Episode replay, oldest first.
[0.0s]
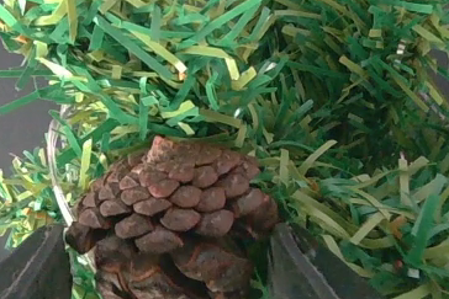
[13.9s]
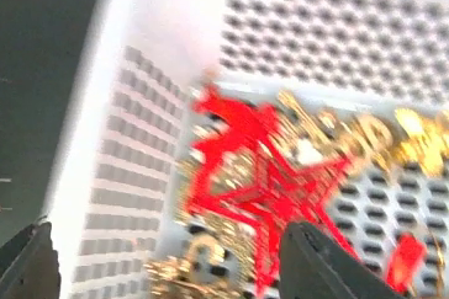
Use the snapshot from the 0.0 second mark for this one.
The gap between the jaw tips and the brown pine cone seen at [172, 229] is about 9 millimetres.
